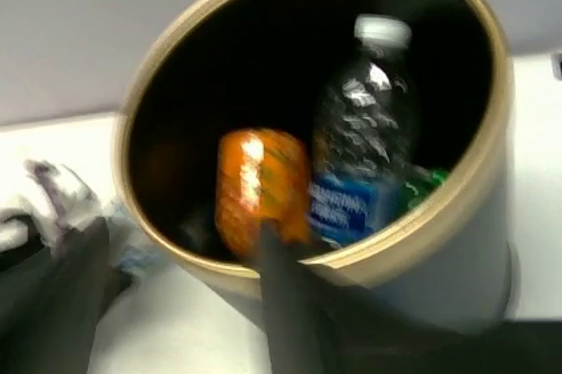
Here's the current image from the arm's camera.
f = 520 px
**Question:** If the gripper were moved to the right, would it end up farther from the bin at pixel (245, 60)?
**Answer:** nope

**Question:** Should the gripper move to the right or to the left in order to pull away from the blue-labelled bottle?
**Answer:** left

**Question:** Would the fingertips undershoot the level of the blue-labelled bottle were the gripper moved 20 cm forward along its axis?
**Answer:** nope

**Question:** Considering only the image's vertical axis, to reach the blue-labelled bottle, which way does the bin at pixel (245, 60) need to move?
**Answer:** down

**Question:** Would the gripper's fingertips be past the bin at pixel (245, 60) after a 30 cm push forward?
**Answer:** yep

